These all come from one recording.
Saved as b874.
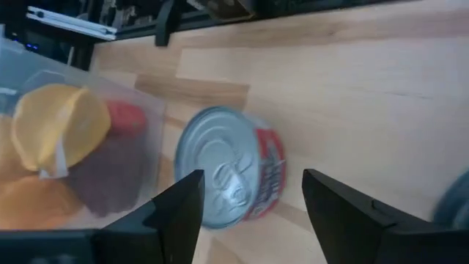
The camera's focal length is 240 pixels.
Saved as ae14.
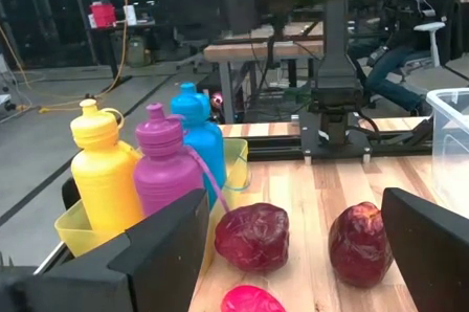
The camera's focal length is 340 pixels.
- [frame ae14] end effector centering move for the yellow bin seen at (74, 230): Left 25.1 cm; down 19.1 cm.
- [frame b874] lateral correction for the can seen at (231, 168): Left.
